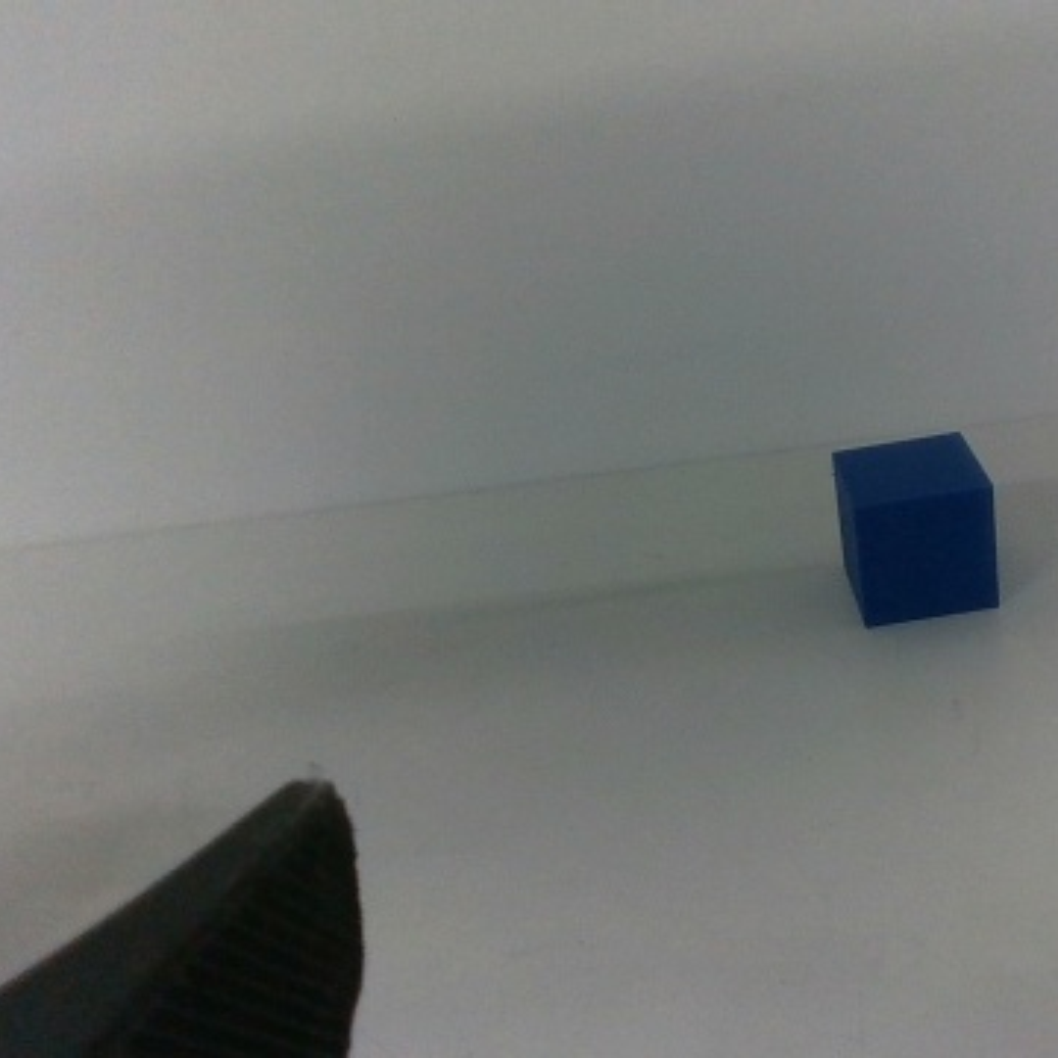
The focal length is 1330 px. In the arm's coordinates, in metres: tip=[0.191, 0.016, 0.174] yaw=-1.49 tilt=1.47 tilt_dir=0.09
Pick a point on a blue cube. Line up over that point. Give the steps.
Blue cube: pixel (909, 483)
Spot straight below the gripper: below the picture
Error right in the picture ≈ 0.058 m
Error up in the picture ≈ 0.339 m
Picture right, in the arm's axes = (cos(yaw), sin(yaw)) = (cos(-1.49), sin(-1.49)) = (0.081, -0.997)
Picture up, in the arm's axes = (-sin(yaw), cos(yaw)) = (0.997, 0.081)
Move = error right · picture right + error up · picture up = 0.058 · (0.081, -0.997) + 0.339 · (0.997, 0.081) = (0.343, -0.030) m
Target = tip + move = (0.191, 0.016) + (0.343, -0.030) = (0.534, -0.014) m
Length of the move = √(0.343² + (-0.030)²) = 0.344 m
Lined up to begin with (within 0.02 m)? 0.344 ≥ 0.02, so no
